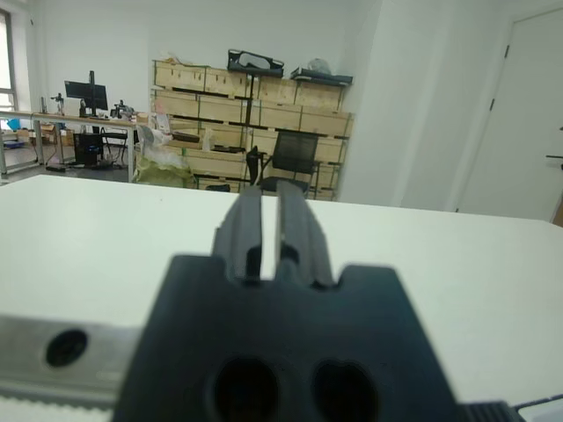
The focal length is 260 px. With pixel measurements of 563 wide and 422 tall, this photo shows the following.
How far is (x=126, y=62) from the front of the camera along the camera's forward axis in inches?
127.12

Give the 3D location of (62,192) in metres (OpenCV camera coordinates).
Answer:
(-0.400, -0.039, 0.507)

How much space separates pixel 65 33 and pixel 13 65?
2.845ft

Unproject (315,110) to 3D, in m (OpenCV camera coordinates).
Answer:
(0.500, -1.036, 2.637)

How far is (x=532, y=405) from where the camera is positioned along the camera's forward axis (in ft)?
0.49

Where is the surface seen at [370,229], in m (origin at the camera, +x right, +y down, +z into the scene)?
(0.204, 0.035, 0.505)

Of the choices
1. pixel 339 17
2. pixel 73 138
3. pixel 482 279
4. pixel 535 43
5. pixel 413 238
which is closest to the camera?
pixel 482 279

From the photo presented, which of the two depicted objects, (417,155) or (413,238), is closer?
(413,238)

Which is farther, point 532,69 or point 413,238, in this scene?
point 532,69

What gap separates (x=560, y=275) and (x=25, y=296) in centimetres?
72.4

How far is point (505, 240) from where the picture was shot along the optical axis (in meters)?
0.55

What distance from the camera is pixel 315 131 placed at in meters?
2.69

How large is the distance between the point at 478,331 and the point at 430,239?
10.78 inches

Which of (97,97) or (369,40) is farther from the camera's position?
(97,97)

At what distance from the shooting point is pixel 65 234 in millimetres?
347

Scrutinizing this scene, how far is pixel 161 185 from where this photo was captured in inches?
88.23

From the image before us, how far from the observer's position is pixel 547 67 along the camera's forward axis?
6.170ft

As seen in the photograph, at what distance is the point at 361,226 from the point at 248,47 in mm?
3092

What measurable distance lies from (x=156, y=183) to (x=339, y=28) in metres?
2.60

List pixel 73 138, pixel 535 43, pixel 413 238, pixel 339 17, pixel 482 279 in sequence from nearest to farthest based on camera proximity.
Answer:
pixel 482 279 < pixel 413 238 < pixel 535 43 < pixel 339 17 < pixel 73 138

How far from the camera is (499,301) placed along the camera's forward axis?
12.42 inches

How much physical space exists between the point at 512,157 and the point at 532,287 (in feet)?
8.22

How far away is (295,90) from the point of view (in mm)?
2629
